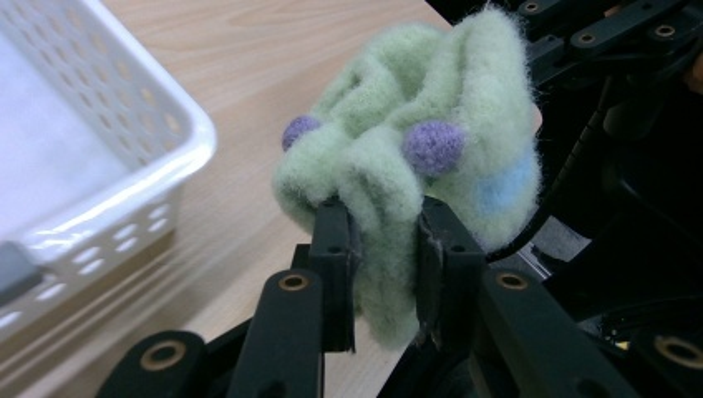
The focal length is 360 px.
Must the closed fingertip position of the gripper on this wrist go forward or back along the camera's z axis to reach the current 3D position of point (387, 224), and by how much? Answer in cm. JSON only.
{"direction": "back", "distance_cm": 2.3}

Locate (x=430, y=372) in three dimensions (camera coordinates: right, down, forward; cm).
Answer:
(6.9, 14.9, 30.5)

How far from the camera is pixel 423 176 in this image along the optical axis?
0.303ft

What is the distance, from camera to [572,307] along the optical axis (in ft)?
1.434

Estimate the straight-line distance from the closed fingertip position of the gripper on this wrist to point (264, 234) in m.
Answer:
0.112

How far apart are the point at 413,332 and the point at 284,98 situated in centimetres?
21.5

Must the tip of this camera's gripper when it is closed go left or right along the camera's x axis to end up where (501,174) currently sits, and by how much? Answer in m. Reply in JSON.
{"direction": "right", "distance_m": 0.028}

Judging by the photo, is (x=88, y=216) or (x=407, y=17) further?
(x=407, y=17)

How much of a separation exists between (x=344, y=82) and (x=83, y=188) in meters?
0.145

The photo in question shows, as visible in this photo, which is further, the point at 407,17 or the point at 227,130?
the point at 407,17

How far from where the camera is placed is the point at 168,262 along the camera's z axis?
0.579 feet

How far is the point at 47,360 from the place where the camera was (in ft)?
0.458

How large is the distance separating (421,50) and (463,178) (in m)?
0.044

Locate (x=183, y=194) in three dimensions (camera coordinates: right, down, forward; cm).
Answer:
(-9.2, -0.2, 19.8)

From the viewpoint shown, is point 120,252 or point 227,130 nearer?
point 120,252

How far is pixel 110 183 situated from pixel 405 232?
16.6cm

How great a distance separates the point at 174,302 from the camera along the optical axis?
169 mm

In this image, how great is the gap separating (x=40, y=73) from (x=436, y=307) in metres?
0.239

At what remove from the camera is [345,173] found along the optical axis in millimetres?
90

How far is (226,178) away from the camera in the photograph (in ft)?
0.702

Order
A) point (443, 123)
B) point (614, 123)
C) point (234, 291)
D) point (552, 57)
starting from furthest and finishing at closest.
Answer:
point (614, 123) → point (234, 291) → point (552, 57) → point (443, 123)

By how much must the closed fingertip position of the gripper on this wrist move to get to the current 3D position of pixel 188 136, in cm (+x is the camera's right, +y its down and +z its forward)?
(-6.9, -2.9, 1.7)

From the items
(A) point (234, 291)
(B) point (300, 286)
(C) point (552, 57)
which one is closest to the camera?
(B) point (300, 286)

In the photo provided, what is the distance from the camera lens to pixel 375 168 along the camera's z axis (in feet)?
0.281

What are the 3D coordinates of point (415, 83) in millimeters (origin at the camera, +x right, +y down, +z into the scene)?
(20, -35, 109)

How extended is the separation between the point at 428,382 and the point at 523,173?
0.869ft

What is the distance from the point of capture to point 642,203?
31.2 cm
